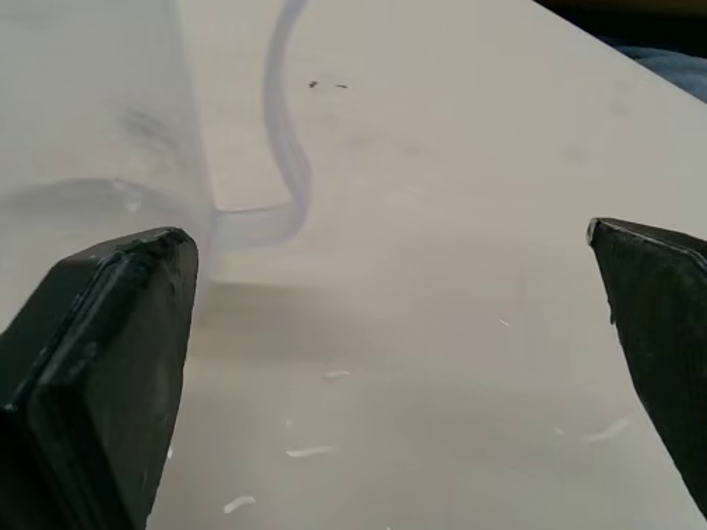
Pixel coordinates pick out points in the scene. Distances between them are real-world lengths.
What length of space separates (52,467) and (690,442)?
7.8 centimetres

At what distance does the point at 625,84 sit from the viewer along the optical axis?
24.3 centimetres

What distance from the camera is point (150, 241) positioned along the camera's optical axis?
0.084m

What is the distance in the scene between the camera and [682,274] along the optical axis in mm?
72

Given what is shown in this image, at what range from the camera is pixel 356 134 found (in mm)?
201

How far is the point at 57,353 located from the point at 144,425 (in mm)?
16

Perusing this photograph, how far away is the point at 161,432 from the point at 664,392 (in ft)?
0.234

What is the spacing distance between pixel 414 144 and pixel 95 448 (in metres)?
0.162

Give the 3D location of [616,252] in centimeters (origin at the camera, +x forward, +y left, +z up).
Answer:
(9.0, -4.4, 0.2)

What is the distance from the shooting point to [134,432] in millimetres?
69

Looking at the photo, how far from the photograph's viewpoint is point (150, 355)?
0.073 metres

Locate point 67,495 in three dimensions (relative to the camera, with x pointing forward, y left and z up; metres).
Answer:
(0.062, 0.032, -0.026)

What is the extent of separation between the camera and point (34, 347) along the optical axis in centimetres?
6.1

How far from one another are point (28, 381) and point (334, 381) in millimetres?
82

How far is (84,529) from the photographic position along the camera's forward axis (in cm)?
6.5

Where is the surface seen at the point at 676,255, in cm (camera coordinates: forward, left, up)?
(7.4, -4.5, 0.1)

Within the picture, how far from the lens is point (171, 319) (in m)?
0.082
